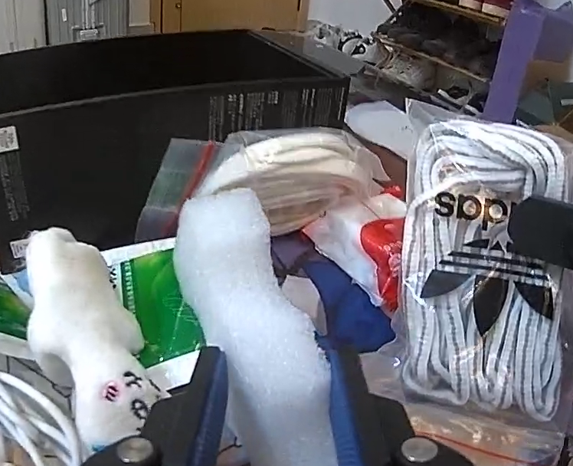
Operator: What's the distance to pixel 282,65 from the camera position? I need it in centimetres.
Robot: roughly 26 cm
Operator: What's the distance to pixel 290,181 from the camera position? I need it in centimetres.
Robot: roughly 19 cm
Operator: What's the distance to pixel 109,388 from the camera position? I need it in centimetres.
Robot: roughly 12 cm
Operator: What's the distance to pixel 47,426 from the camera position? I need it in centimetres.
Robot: roughly 11 cm
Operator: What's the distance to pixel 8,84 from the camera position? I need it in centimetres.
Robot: roughly 24 cm
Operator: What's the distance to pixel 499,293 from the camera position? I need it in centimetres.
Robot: roughly 14 cm
